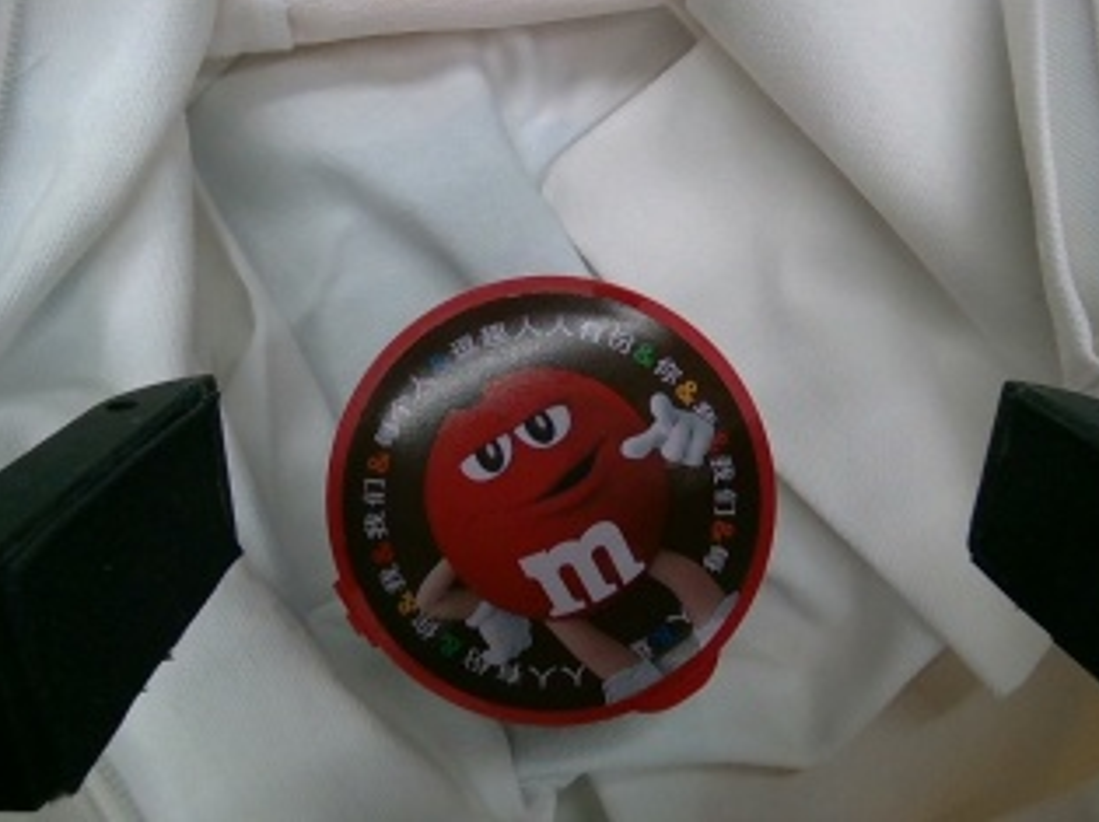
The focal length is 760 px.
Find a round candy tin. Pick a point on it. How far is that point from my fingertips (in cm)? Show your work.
Where the fingertips would meet: at (617, 416), depth ≈ 11.2 cm
Round candy tin: at (551, 498), depth ≈ 10.4 cm
Forward = object depth − fingertip depth = 10.4 − 11.2 = -0.8 cm
Right of the fingertips ≈ -1.0 cm
Down from the fingertips ≈ 1.1 cm
Straight-line distance = √(forward² + right² + down²) = √((-0.8)² + (-1.0)² + 1.1²) = 1.7 cm
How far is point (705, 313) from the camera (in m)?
0.183
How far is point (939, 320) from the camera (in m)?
0.174
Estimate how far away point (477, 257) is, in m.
0.183
